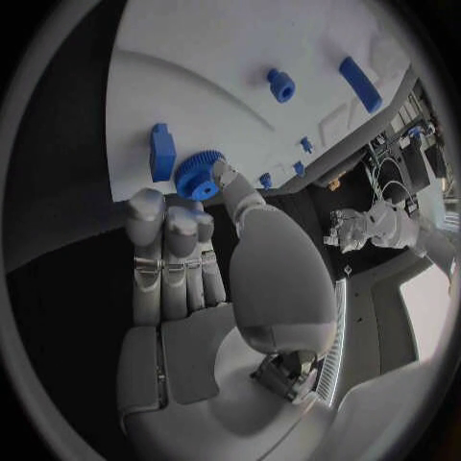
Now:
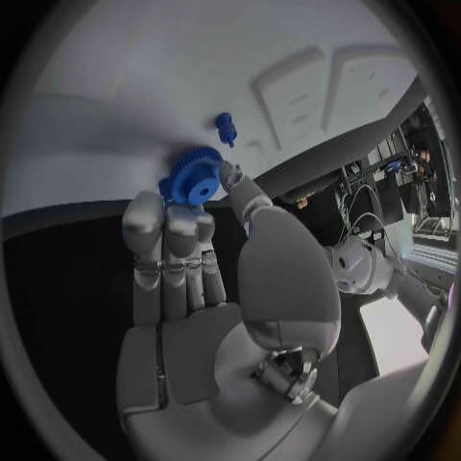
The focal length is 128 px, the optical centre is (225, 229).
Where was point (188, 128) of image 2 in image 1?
[289, 146]
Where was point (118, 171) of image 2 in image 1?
[249, 169]
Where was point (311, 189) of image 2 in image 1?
[341, 170]
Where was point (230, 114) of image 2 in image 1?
[306, 138]
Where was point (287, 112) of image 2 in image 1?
[330, 131]
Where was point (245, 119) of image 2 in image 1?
[311, 138]
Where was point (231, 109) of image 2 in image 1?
[307, 135]
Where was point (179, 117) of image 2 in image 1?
[289, 142]
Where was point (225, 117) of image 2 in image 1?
[305, 140]
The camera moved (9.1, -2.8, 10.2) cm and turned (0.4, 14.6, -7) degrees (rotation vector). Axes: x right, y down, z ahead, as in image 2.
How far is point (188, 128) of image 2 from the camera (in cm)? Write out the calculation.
Same point in image 1: (289, 146)
Lens distortion: too large to triangulate
Estimated depth ≈ 8.3 cm
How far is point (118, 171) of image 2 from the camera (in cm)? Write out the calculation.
Same point in image 1: (249, 169)
Lens distortion: too large to triangulate
Estimated depth ≈ 8.4 cm
